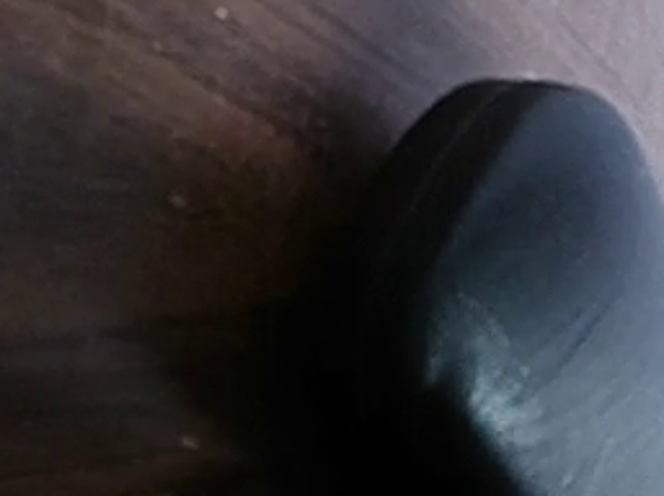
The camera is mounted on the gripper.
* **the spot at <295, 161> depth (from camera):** 0.111 m
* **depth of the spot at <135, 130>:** 0.090 m
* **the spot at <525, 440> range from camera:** 0.101 m
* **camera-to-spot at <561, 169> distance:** 0.108 m
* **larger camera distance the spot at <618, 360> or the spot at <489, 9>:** the spot at <489, 9>
